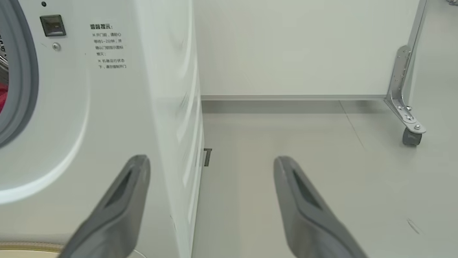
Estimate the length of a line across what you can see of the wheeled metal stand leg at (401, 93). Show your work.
Actual span ≈ 25.9 cm
Edges: (395, 59), (411, 146)
Span in the image = √((411 - 395)² + (146 - 59)²) = 88 px
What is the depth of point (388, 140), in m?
0.90
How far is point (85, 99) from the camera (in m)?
0.36
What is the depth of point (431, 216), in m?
0.66
